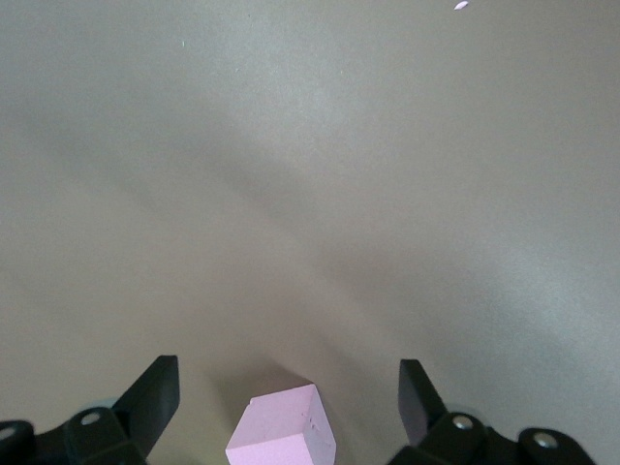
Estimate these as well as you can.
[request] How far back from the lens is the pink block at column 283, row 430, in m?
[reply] 0.269 m
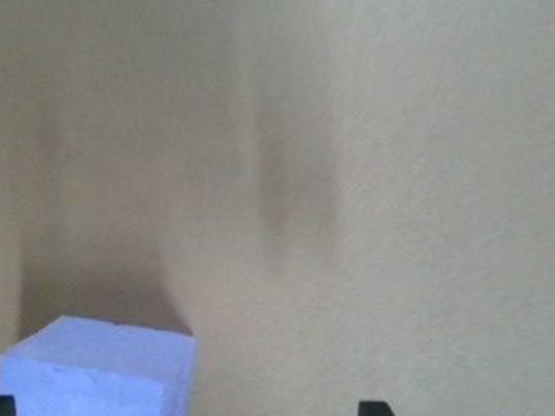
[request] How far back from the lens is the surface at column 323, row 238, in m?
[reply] 0.249 m
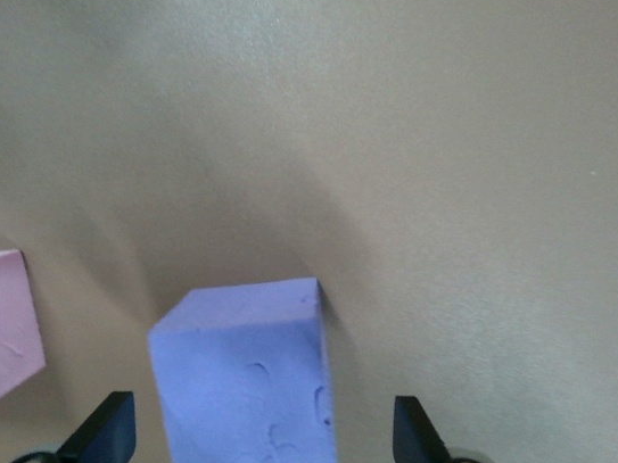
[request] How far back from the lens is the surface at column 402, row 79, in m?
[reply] 0.192 m
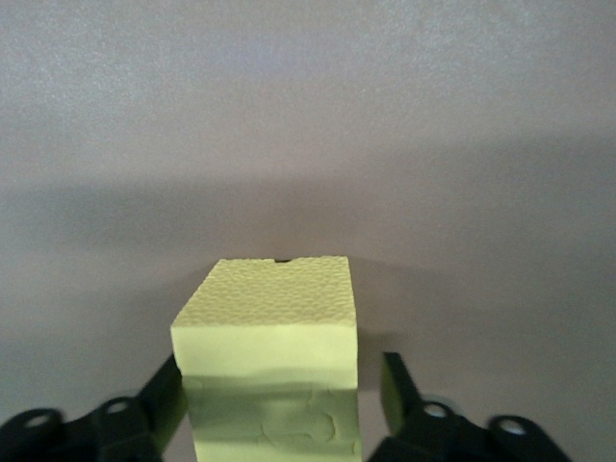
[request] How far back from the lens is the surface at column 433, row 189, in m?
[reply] 0.156 m
